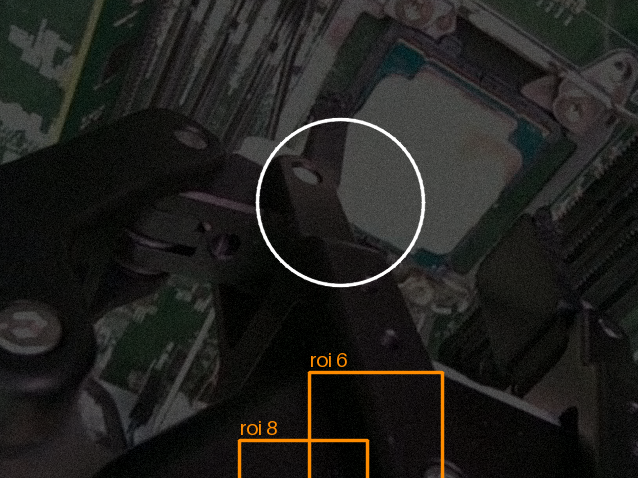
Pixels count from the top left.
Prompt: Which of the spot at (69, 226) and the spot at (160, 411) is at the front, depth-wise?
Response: The spot at (69, 226).

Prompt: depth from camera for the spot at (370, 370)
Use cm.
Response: 7.1 centimeters.

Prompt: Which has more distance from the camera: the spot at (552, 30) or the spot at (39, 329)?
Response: The spot at (552, 30).

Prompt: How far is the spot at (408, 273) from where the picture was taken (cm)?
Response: 18.4 centimeters.

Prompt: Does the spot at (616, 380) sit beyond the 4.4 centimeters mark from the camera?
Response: Yes.

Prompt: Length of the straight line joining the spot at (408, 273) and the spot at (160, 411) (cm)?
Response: 12.0 centimeters.

